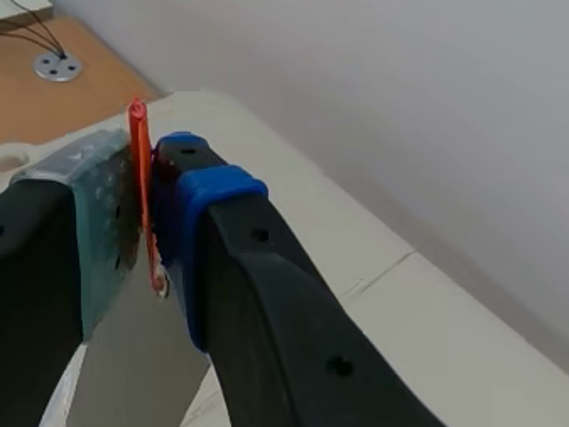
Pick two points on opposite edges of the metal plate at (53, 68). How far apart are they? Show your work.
True size ~ 7.2 cm
Opposite edges: (34, 65), (81, 69)
Size in the image = sqrt((81 - 34)**2 + (69 - 65)**2) = 47 px
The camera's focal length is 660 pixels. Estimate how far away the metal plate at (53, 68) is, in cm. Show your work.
Distance = focal length * true size / size in the image = 660 * 7.2 / 47 = 101.1 cm
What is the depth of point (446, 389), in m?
0.473
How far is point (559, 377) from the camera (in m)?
0.497
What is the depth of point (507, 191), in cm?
64.2
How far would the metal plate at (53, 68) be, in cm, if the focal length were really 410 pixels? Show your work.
Distance = focal length * true size / size in the image = 410 * 7.2 / 47 = 62.8 cm
